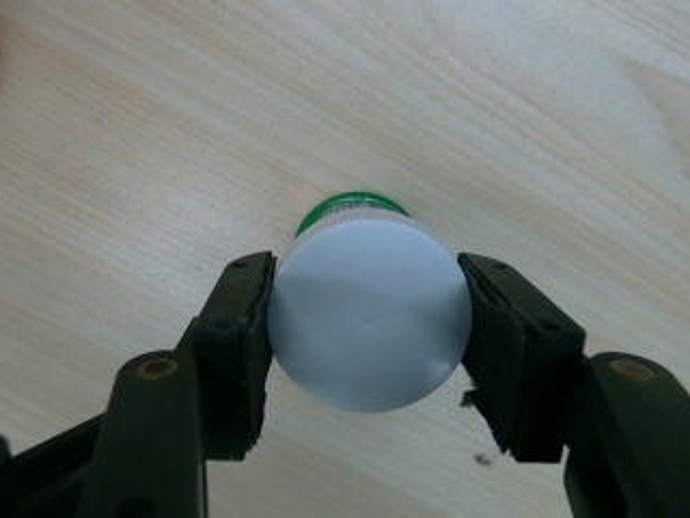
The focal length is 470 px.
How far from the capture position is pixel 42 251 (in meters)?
0.142

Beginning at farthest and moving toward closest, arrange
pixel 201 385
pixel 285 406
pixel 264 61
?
1. pixel 285 406
2. pixel 264 61
3. pixel 201 385

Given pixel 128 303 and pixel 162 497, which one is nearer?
pixel 162 497

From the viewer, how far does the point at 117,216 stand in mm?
139

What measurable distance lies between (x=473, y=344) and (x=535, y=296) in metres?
0.015

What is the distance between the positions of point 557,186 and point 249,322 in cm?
10.6

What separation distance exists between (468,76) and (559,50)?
0.083 feet

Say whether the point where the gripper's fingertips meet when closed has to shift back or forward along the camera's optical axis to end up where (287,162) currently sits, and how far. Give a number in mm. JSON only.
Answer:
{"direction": "forward", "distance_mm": 24}

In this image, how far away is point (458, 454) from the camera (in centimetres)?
16.0

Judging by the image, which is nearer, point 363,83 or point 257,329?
point 257,329

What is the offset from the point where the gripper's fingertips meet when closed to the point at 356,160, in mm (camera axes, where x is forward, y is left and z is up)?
(24, 0, 35)

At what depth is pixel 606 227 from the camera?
0.142 metres

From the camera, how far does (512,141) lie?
0.136 metres

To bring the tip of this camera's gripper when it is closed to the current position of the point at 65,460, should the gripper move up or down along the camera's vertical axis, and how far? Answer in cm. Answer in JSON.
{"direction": "down", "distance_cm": 2.0}

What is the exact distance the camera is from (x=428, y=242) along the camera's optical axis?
0.083m

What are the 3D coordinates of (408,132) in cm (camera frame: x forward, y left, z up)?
(13.5, -1.8, 3.6)

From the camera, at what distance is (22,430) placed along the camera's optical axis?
15.6cm

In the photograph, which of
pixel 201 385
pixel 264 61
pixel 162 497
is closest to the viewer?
pixel 162 497

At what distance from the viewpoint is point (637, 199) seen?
0.462 feet

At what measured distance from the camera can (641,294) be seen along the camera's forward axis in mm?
147

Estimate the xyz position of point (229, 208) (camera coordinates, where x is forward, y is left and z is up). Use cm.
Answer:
(13.9, 3.5, 1.5)

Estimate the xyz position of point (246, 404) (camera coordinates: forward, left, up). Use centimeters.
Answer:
(7.2, 1.5, -2.3)

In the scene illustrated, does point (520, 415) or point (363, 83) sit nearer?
point (520, 415)

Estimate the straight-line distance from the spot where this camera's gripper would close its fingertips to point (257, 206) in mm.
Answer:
46

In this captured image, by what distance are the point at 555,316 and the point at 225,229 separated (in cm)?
9.8

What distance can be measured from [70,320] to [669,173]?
0.188 meters

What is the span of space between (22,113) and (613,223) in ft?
0.581
